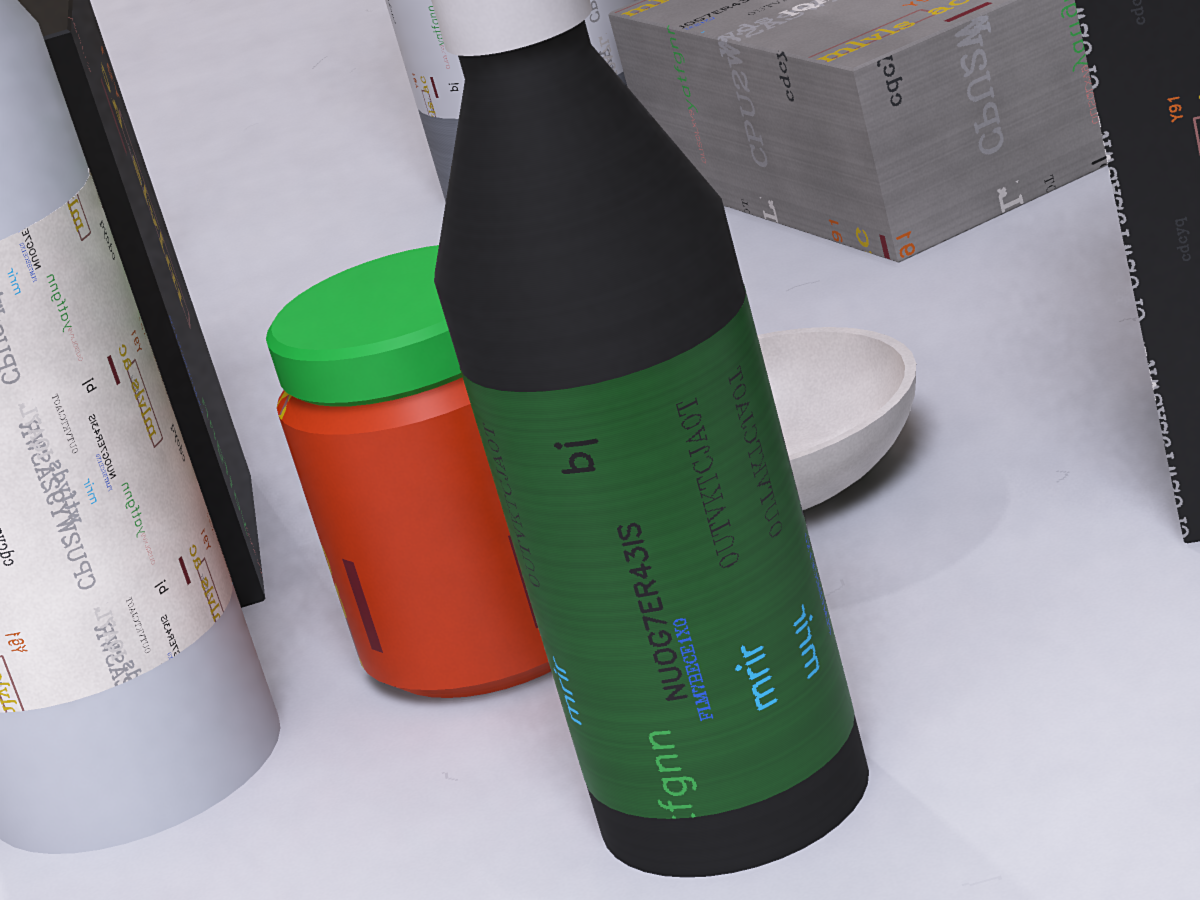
Nearer to camera: the box at [869, 108], or the bottle at [638, 456]? Answer in a sentence. -> It's the bottle.
Would the jar at [402, 482] be more than 67 inches from the camera in this shot? True or false? -> false
Give an estimate of the distance between the bottle at [638, 456] and the jar at [402, 482]. Round it. Answer in a sentence. -> They're about 5 inches apart.
What's the distance to the spot at pixel [345, 259] from the camera position? Round it. Tell me briefly. -> About 42 inches from the camera.
What is the distance between the camera and the spot at pixel [690, 198]? Round it. Tell me briefly. -> Close to 23 inches.
Say which is nearer to the lens: the spot at pixel [15, 604] or the spot at pixel [807, 28]. Answer in a sentence. -> The spot at pixel [15, 604] is the nearer one.
Could you tell me how far apart the spot at pixel [187, 459] and the spot at pixel [807, 28] really are? Round it. Tell me briefly. -> Roughly 12 inches in a straight line.
For this image, is the spot at pixel [651, 102] less than 80 inches away from the camera? True or false? -> true
